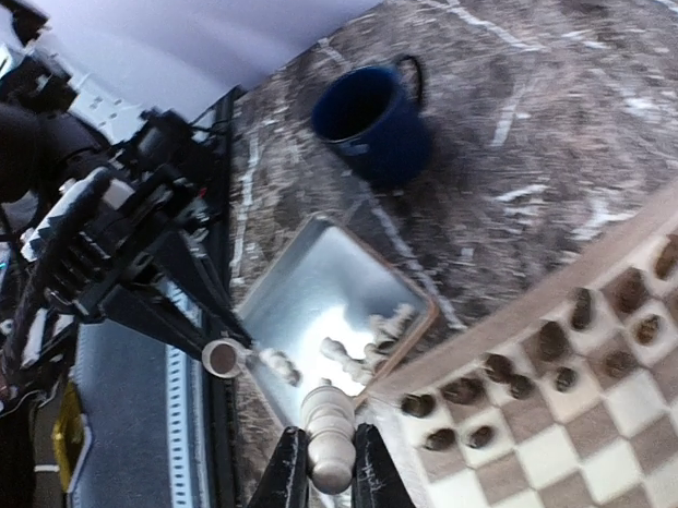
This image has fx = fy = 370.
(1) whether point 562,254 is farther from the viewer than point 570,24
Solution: no
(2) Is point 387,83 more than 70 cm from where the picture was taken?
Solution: no
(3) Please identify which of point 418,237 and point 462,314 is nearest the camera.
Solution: point 462,314
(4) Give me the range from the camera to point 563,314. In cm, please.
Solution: 20.4
